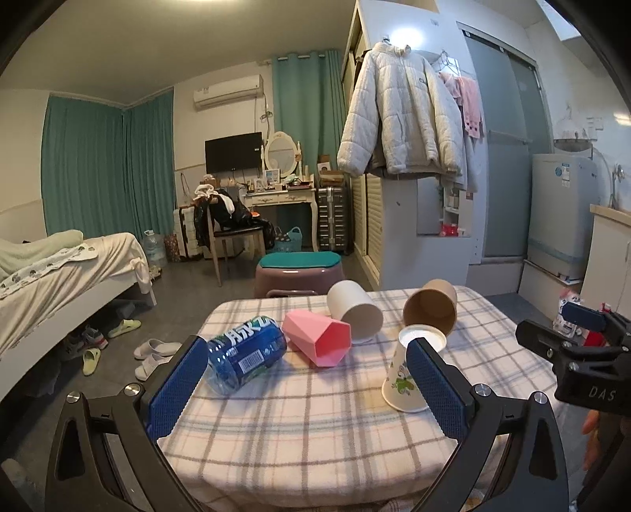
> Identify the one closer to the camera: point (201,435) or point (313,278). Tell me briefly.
That would be point (201,435).
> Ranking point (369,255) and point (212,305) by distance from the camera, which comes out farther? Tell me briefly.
Farther: point (369,255)
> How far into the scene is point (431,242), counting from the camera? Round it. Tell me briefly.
Point (431,242) sits about 1.3 m away.
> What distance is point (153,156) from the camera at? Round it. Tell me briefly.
Depth: 2.7 m.
